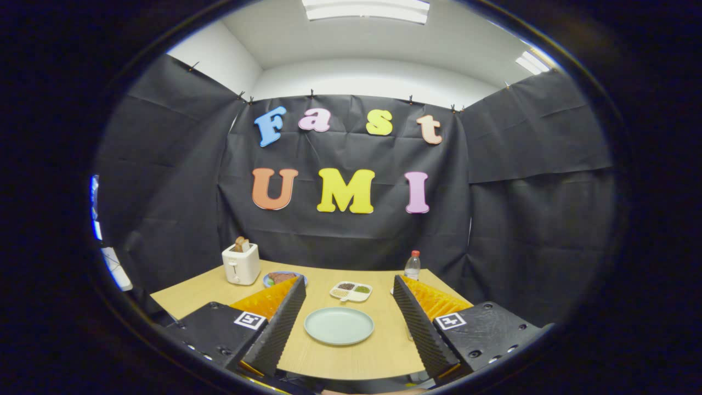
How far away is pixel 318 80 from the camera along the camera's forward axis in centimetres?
114.4

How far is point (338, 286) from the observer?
2.263 ft

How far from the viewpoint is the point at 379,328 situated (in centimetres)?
40.0

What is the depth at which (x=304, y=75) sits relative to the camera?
3.737 ft

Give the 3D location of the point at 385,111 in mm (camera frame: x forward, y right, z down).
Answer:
(1165, 223, -796)

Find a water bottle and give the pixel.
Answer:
[412, 265]

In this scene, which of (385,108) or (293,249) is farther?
(385,108)

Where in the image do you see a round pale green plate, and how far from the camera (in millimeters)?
(339, 326), 403 millimeters

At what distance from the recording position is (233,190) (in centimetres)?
95.9

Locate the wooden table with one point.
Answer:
(351,360)

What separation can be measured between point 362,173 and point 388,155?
23.0cm

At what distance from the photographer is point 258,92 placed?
3.566ft

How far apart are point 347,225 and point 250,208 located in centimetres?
64.9

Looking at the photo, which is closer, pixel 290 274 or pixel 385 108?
pixel 290 274

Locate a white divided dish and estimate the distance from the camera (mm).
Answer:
(351,291), 650 mm

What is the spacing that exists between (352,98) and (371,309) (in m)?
1.50

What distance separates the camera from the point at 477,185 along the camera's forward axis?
1009 mm

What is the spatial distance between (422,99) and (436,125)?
0.33 m

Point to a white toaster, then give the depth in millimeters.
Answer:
[241,264], 537 millimeters

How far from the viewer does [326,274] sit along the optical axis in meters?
0.85

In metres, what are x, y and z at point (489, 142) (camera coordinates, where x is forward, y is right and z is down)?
(0.898, 0.935, -0.481)
